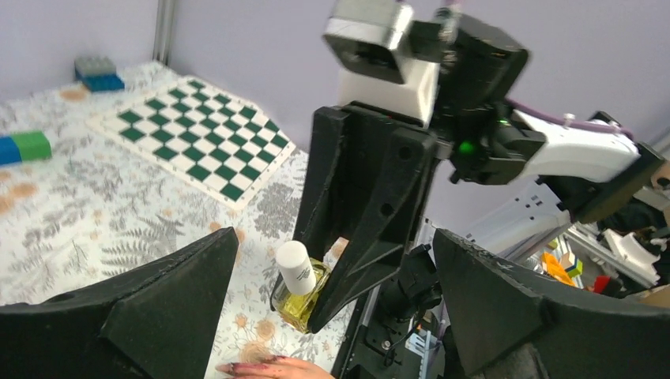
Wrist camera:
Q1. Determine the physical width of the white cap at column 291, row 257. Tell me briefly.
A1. I'd put it at 1.5cm.

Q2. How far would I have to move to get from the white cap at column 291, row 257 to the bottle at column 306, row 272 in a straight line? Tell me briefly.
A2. About 1.3cm apart.

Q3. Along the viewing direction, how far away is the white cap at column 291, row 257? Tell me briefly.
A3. About 16.4cm from the camera.

